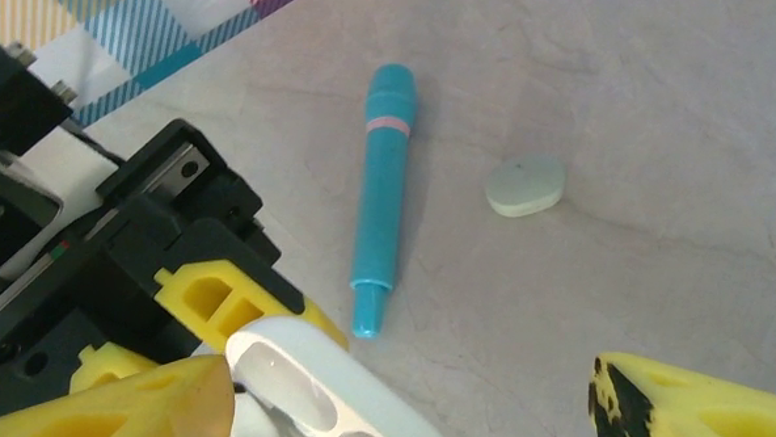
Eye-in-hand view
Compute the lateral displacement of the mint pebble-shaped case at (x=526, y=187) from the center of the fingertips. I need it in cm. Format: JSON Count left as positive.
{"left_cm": -8.9}
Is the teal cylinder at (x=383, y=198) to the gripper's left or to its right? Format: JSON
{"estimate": "left"}
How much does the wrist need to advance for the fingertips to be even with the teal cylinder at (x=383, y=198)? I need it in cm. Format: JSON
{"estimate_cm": 28.8}
